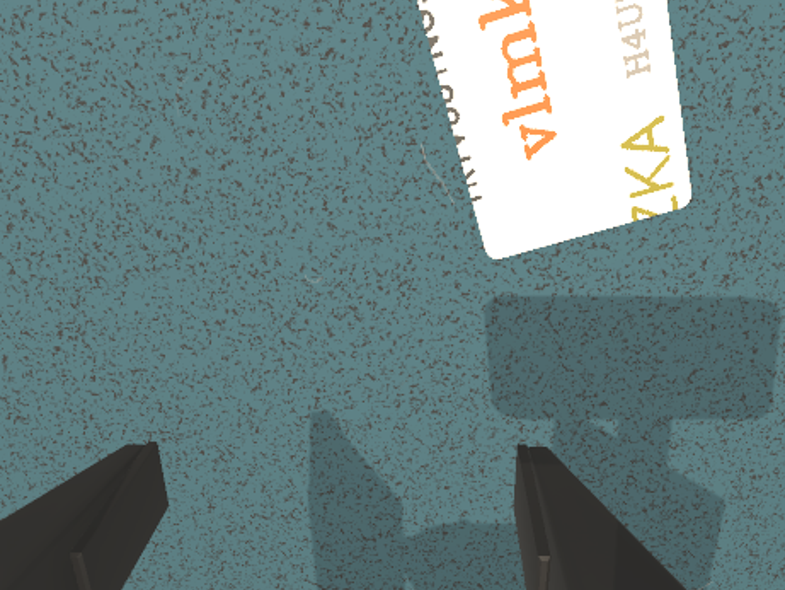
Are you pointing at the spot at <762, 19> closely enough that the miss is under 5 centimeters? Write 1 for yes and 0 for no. 0
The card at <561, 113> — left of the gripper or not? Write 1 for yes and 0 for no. 0
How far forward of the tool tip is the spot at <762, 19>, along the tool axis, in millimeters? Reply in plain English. Along the tool axis, the spot at <762, 19> sits beyond the tool tip by 70 millimeters.
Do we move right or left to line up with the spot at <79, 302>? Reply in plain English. The spot at <79, 302> lies to the gripper's left.
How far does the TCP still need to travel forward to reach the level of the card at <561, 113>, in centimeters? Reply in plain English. Along the tool axis, the card at <561, 113> sits beyond the tool tip by 6.8 centimeters.
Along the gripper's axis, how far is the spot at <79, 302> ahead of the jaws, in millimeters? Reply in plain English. Along the gripper's pointing direction, the spot at <79, 302> lies ahead of the fingertips by 68 millimeters.
